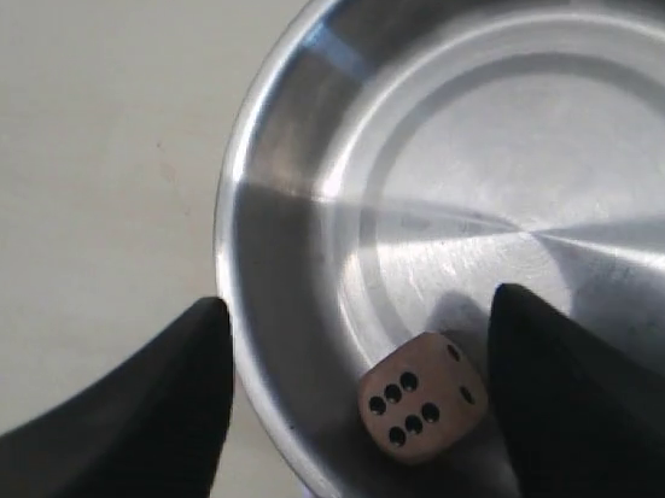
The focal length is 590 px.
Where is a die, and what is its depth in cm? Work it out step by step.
Pixel: (421, 398)
Endpoints: (371, 436), (471, 362)
Size in pixels = sqrt((471 - 371)**2 + (436 - 362)**2) = 124 px
Actual size ~ 3.6 cm
Distance = focal length * actual size / size in pixels = 590 * 3.6 / 124 = 17.1 cm
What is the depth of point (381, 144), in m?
0.21
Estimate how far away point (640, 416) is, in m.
0.07
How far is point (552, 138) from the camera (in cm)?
18.5
